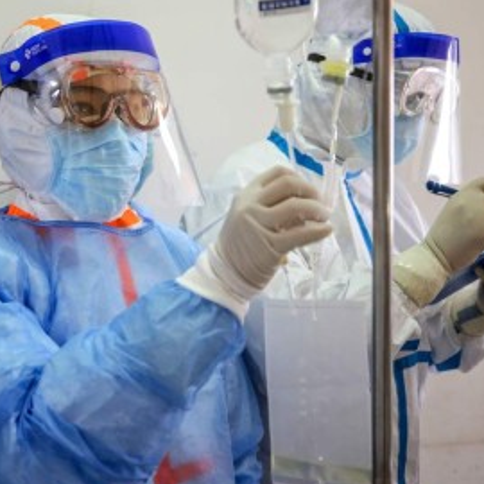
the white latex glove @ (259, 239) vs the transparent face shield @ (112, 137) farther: The transparent face shield
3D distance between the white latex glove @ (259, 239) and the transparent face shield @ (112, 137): 33.0 cm
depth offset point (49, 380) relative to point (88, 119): -22.8 cm
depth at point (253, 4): 107.5 cm
